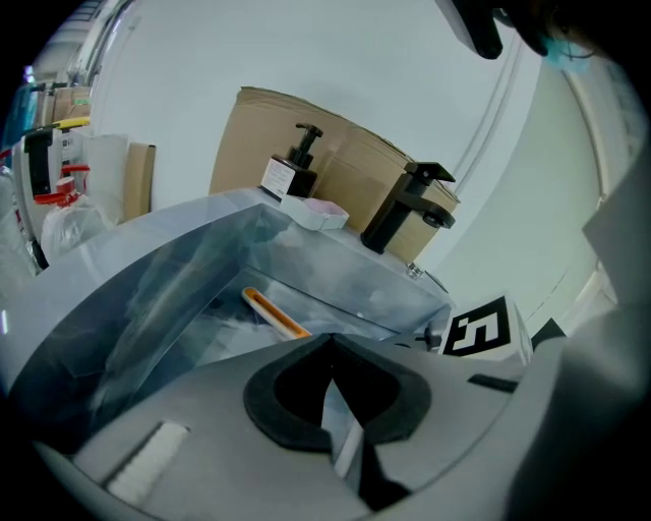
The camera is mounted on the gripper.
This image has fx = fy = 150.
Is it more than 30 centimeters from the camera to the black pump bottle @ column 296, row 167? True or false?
false
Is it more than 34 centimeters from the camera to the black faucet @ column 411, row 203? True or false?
false
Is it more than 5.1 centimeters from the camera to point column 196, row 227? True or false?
true
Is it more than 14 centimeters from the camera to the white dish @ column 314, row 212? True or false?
true
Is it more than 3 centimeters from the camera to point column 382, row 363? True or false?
true
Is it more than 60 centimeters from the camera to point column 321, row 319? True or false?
false
